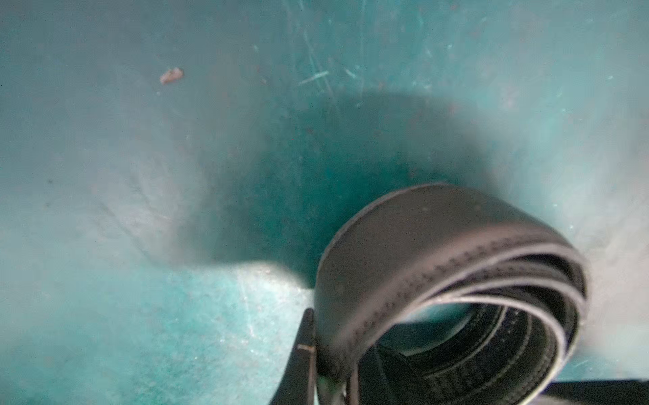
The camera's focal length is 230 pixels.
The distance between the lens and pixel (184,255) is 8.9 cm.
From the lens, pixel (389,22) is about 6.5 cm away.
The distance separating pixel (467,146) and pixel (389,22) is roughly 4.9 cm.
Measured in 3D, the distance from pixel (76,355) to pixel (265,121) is 13.8 cm.
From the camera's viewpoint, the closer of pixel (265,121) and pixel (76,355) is pixel (265,121).
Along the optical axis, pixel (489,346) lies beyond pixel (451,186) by 2.8 cm.
